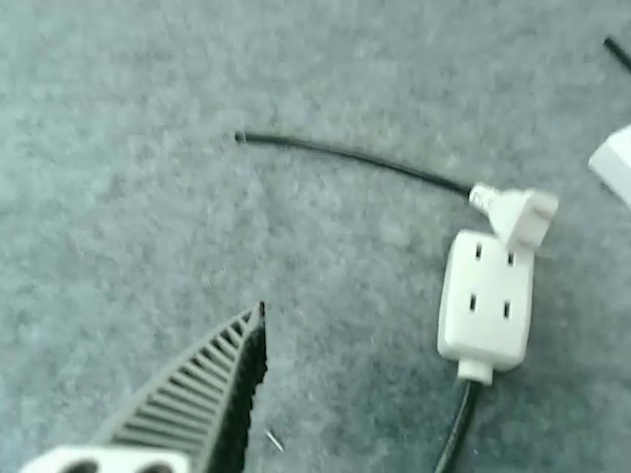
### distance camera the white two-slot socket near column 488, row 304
16.5 centimetres

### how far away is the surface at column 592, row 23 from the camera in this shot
25.8 centimetres

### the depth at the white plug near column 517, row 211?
16.4 centimetres

